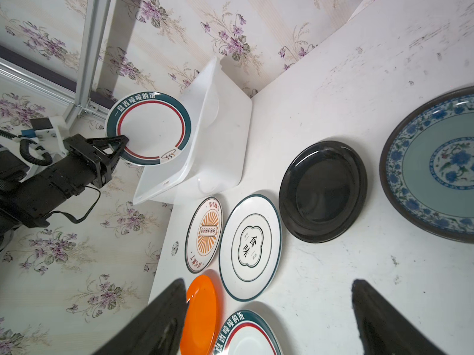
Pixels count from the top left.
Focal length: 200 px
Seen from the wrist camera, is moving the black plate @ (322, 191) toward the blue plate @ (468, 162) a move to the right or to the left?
right
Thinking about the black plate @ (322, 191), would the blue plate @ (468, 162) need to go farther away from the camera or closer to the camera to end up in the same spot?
farther
